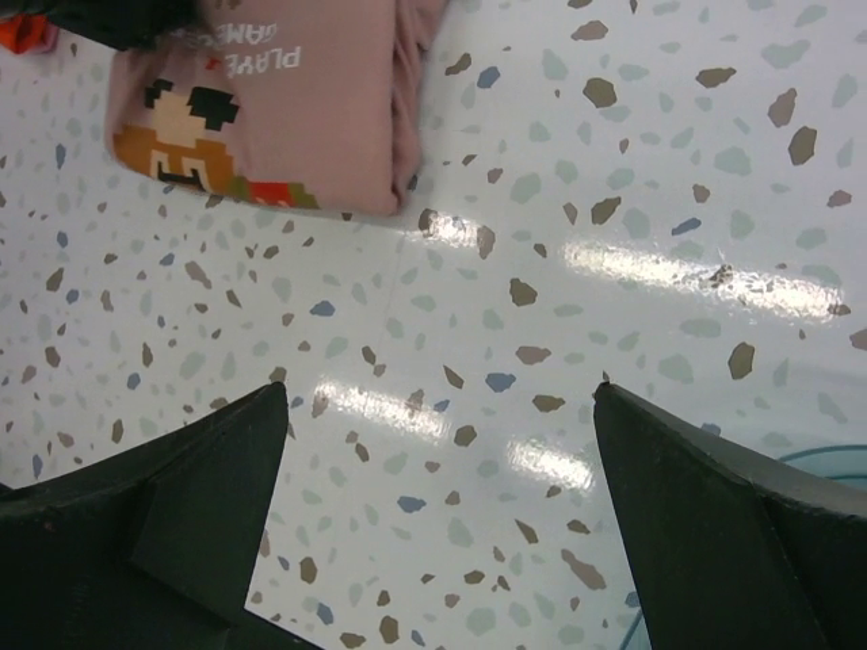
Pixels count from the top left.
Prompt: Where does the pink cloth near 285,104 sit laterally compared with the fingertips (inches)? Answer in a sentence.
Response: The arm's lateral step to align the jaws with the pink cloth near 285,104 is 4.0 in left.

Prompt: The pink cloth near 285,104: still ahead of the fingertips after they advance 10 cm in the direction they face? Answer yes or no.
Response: yes

